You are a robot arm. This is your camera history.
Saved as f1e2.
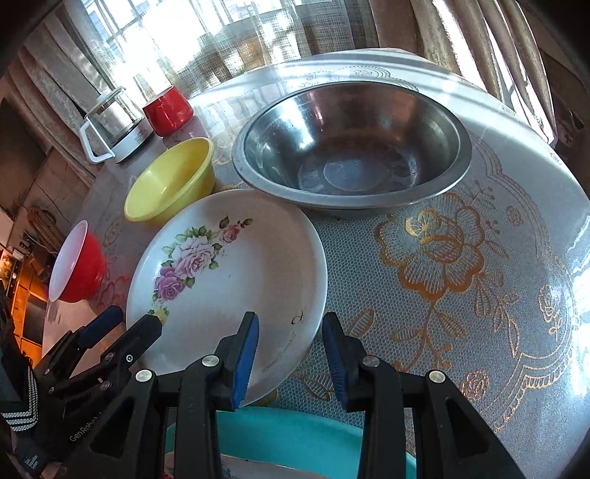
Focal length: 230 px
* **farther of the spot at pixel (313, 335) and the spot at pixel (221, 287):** The spot at pixel (221, 287).
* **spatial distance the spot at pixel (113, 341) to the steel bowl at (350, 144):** 305 mm.
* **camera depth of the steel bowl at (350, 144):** 189 mm.
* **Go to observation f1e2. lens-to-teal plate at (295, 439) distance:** 88 mm.
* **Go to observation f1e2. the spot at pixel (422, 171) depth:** 148 mm.
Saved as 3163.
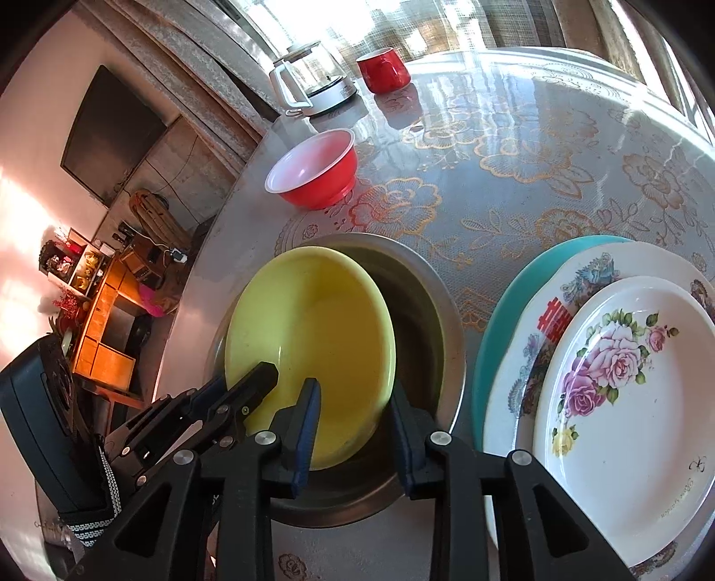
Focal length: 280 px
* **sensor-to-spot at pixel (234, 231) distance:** 383 mm.
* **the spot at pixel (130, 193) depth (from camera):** 1243 mm.
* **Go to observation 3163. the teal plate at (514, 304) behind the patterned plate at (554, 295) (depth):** 31 mm.
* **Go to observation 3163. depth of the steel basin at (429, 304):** 128 mm.
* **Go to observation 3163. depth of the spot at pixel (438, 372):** 117 mm.
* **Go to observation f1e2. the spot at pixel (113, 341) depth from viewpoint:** 165 mm.
